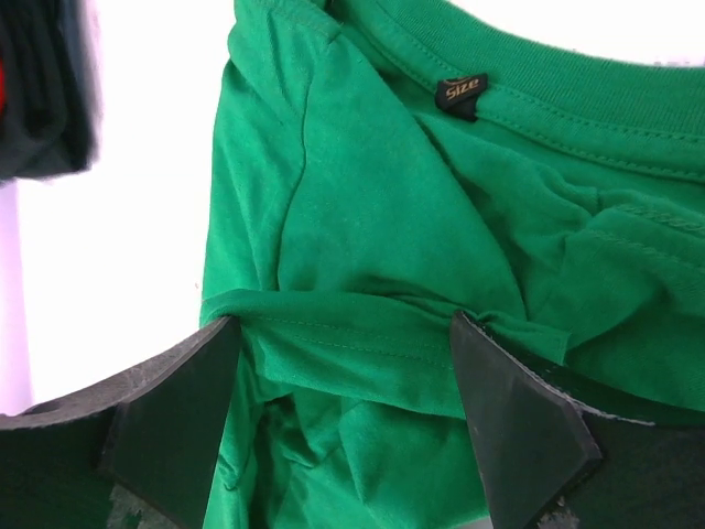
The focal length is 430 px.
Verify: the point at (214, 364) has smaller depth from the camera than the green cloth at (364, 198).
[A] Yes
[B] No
[A]

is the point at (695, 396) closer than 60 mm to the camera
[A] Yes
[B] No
[B]

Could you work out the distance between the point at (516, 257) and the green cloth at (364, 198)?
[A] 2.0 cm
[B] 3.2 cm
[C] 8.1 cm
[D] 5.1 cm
[D]

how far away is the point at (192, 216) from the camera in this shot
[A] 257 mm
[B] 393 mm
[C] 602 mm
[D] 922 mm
[A]

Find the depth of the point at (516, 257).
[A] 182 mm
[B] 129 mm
[B]

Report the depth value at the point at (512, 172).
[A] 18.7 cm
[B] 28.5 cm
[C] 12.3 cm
[C]

